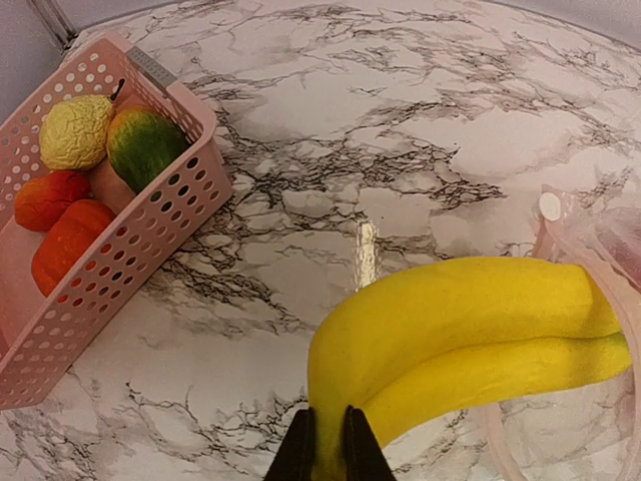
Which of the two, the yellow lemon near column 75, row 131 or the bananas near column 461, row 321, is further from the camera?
yellow lemon
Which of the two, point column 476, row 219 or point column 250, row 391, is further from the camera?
point column 476, row 219
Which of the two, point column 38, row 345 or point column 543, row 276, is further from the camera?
point column 38, row 345
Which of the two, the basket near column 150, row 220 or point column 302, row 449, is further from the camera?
basket near column 150, row 220
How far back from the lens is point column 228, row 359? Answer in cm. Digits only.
22.0
